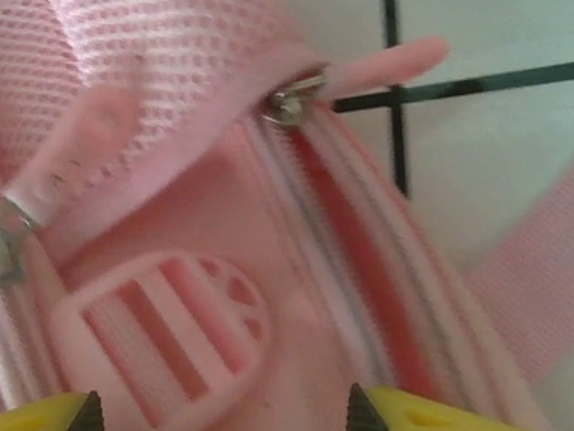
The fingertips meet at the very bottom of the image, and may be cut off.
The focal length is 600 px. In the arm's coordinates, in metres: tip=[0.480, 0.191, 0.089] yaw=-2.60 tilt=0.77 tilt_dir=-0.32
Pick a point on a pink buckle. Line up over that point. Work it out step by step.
Pink buckle: at (168, 341)
Where the gripper would land: (261, 407)
Offset right in the image ~ -0.015 m
Offset up in the image ~ 0.012 m
Image right, in the arm's axes = (cos(yaw), sin(yaw)) = (cos(-2.60), sin(-2.60)) = (-0.857, -0.516)
Image up, in the arm's axes = (-sin(yaw), cos(yaw)) = (0.516, -0.857)
Move = offset right * image right + offset up * image up = -0.015 * (-0.857, -0.516) + 0.012 * (0.516, -0.857) = (0.019, -0.003) m
Goal = tip + move = (0.480, 0.191) + (0.019, -0.003) = (0.499, 0.188) m
Distance to move = sqrt(0.019**2 + (-0.003)**2) = 0.019 m
Lined up already (within 0.02 m)? 0.019 < 0.02, so yes
